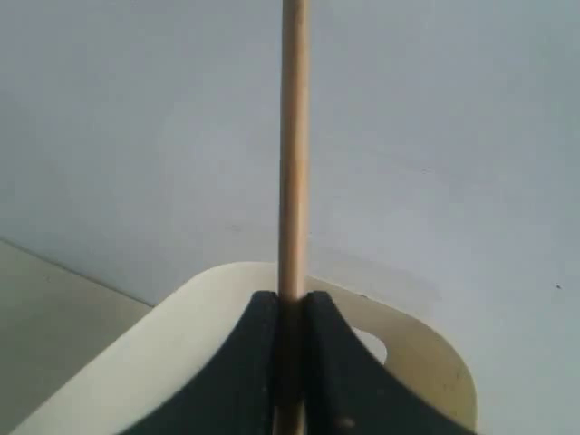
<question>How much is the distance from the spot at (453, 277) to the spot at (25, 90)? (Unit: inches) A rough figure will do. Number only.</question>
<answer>16</answer>
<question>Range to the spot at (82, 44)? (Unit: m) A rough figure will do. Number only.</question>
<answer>0.37</answer>
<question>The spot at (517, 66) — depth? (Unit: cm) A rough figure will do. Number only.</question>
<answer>24</answer>
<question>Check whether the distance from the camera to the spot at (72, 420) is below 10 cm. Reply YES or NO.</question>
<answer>NO</answer>
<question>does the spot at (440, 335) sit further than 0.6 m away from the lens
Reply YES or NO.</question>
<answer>NO</answer>
